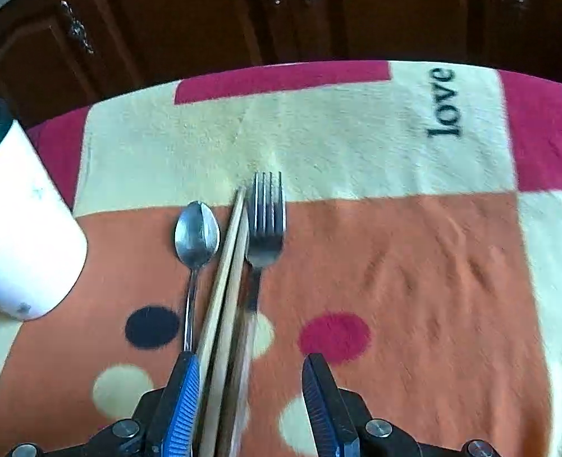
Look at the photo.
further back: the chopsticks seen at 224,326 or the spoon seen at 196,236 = the spoon
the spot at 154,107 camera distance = 254 millimeters
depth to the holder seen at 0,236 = 149 millimeters
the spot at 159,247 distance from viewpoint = 220 millimeters
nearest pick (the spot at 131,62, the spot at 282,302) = the spot at 282,302
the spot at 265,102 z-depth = 236 millimeters
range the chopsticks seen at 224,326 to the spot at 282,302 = 33 millimeters
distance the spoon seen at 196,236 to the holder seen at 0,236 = 120 millimeters
